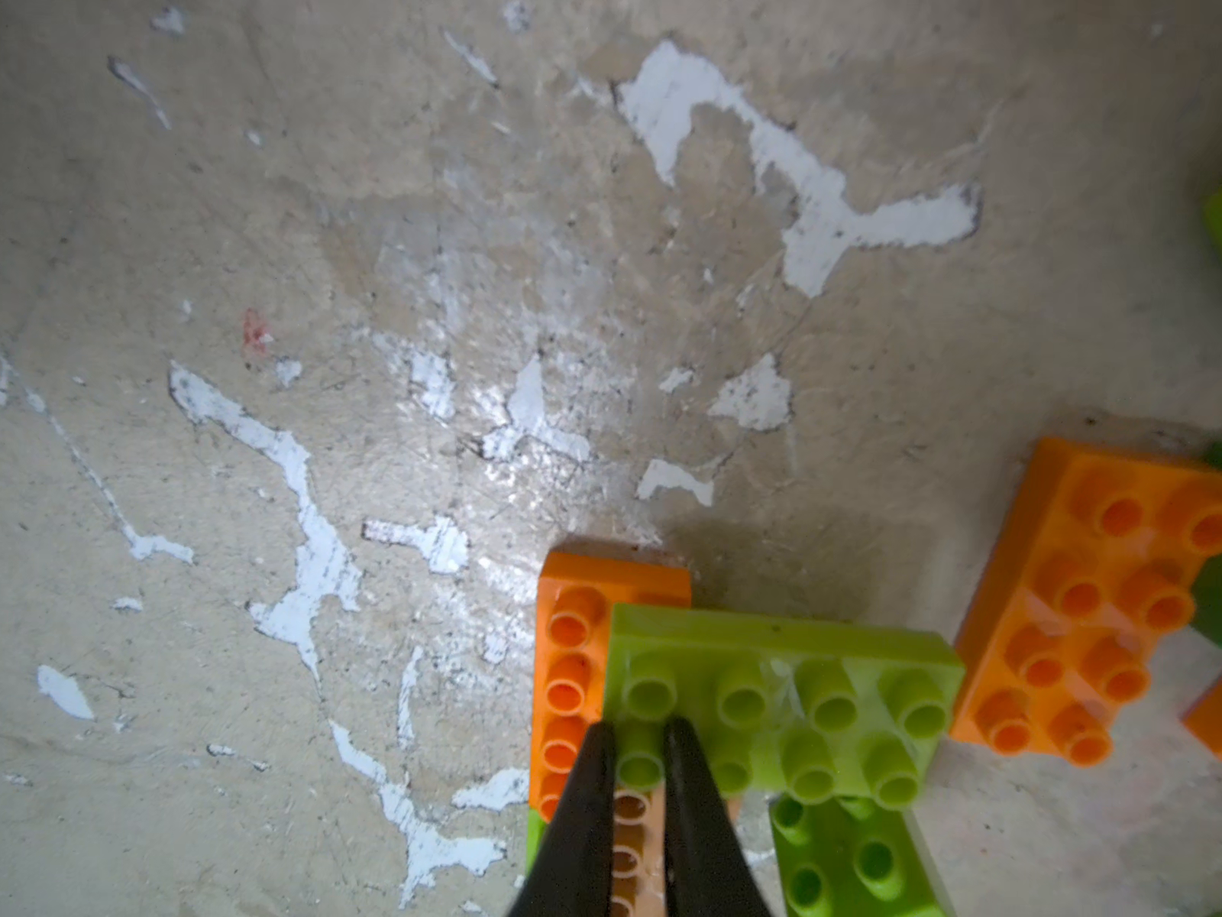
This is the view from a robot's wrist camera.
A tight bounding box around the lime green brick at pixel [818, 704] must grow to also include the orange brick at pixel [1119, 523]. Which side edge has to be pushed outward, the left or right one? right
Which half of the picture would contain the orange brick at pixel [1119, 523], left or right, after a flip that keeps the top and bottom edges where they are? left
